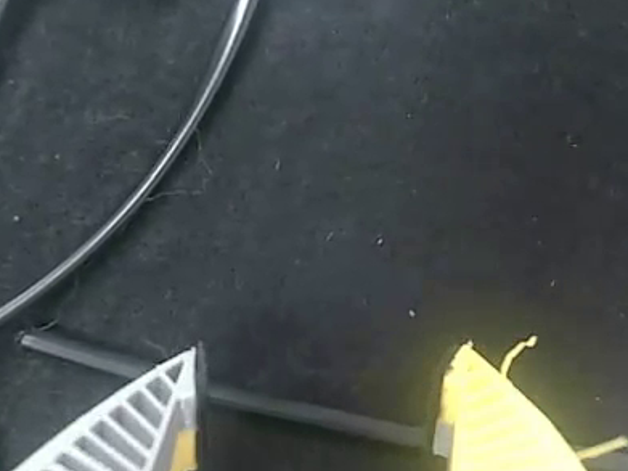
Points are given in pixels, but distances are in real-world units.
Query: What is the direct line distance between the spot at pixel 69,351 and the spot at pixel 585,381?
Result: 4.4 in
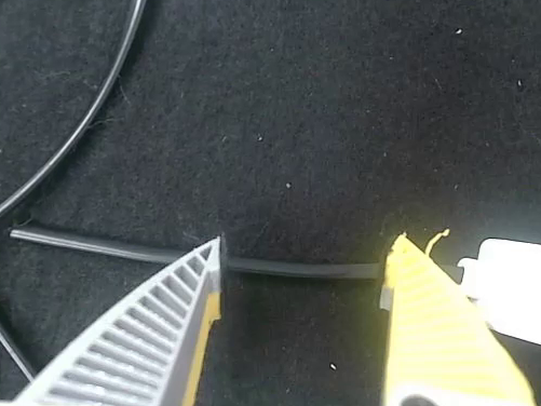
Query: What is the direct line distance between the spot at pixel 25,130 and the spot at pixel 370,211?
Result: 4.2 in
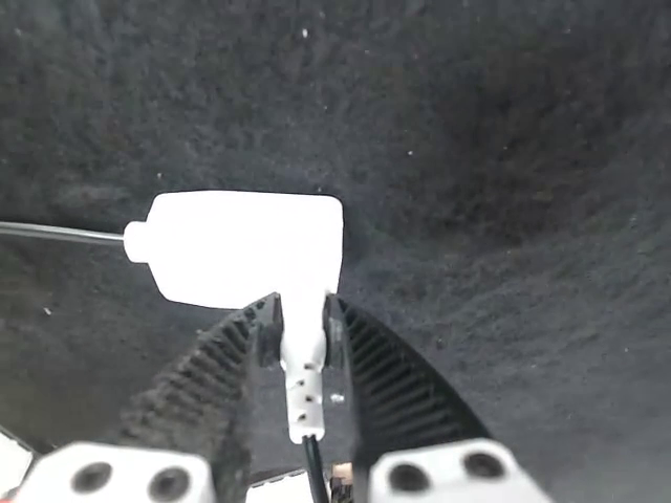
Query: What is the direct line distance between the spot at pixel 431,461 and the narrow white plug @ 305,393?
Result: 1.9 in
